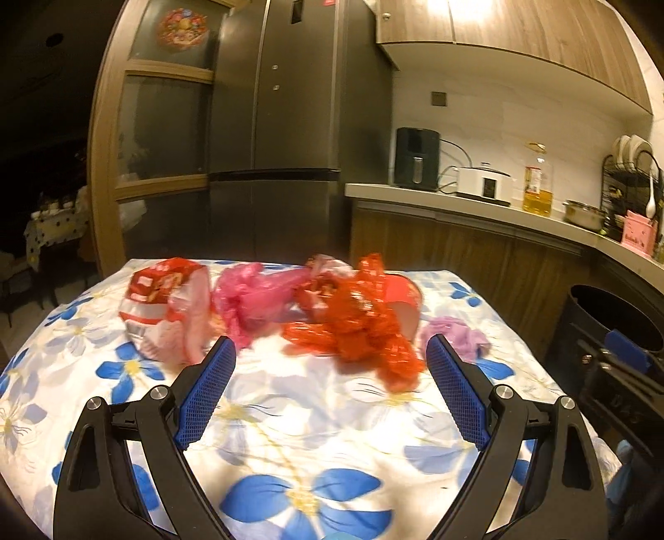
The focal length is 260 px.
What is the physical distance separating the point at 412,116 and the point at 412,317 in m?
1.346

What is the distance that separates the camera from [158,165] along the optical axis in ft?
3.110

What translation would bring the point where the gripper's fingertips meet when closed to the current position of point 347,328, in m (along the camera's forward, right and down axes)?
(0.088, 0.016, 0.015)

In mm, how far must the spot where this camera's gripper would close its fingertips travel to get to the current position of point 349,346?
95

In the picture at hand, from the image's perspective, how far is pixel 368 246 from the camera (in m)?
0.964

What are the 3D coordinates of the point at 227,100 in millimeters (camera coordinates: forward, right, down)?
(918, -473, -787)

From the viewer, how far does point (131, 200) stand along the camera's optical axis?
2.755ft

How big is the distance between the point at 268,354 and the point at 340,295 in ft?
0.309

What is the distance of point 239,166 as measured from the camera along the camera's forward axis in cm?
98.6

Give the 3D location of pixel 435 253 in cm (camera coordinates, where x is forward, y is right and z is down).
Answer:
(84.4, 36.8, -6.3)

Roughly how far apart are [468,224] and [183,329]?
0.846 metres

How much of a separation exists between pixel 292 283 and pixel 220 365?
179 millimetres

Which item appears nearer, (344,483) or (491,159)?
(344,483)

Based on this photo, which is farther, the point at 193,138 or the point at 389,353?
the point at 193,138

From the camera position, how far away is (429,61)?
0.912 metres

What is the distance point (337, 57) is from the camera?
2.151ft

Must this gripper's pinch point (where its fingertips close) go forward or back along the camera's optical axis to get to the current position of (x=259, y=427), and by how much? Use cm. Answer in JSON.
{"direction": "forward", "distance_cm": 3.2}

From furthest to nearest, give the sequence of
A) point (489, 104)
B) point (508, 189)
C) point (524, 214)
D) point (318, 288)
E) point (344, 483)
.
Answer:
point (489, 104), point (508, 189), point (524, 214), point (318, 288), point (344, 483)

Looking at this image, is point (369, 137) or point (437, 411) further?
point (369, 137)

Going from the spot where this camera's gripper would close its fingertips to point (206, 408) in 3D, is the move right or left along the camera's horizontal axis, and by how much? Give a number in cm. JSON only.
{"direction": "left", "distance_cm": 4.6}

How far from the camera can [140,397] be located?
154mm

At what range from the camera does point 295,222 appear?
3.054ft

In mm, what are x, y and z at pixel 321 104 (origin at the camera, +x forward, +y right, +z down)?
(736, -29, -567)

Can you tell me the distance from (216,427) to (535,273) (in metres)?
0.952

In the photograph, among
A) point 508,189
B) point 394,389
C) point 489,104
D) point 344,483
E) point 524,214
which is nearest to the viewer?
point 344,483

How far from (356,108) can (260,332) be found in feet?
3.062

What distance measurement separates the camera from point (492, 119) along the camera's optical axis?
97.2cm
